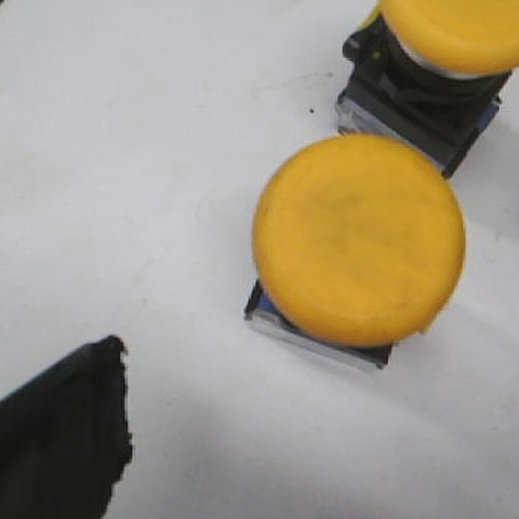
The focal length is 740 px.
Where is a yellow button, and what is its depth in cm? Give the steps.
Pixel: (358, 230)
Opposite edges: (253, 241), (463, 241)
Size in the image = 463 - 253 = 210 px
Physical size ≈ 3.8 cm
Distance from the camera = focal length · physical size / size in the image = 740 · 3.8 / 210 = 13.4 cm
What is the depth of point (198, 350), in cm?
19.6
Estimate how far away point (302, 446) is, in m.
0.192
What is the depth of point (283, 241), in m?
0.130
